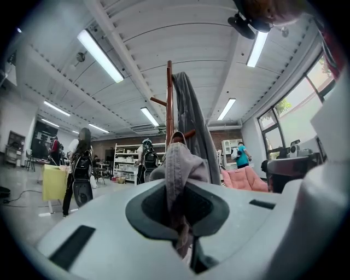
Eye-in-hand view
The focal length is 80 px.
farther object (the spot at pixel [103, 111] | the spot at pixel [239, 174]): The spot at pixel [103, 111]
depth gap the spot at pixel [117, 146] vs the spot at pixel [194, 123]: 3.4 m
the spot at pixel [154, 80] range from camera: 1.7 m
